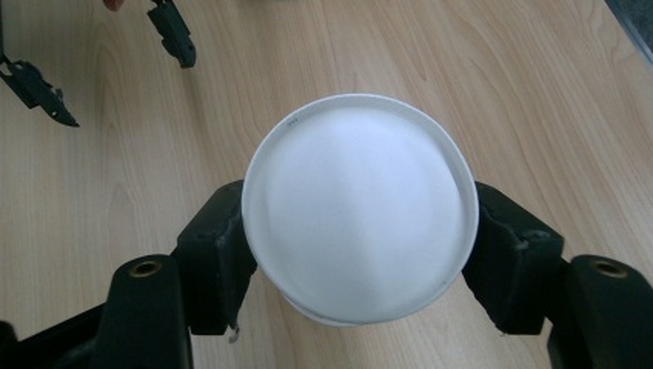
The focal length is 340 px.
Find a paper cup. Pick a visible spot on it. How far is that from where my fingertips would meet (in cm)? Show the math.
Where the fingertips would meet: at (352, 203), depth ≈ 11.2 cm
Paper cup: at (361, 203), depth ≈ 8.0 cm
Ahead = object depth − fingertip depth = 8.0 − 11.2 = -3.2 cm
Right of the fingertips ≈ 0.0 cm
Down from the fingertips ≈ -0.2 cm
Straight-line distance = √(ahead² + right² + down²) = √((-3.2)² + 0.0² + (-0.2)²) = 3.2 cm
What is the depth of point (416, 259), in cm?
7.6
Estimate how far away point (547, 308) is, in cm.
7.2
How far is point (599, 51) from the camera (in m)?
0.299
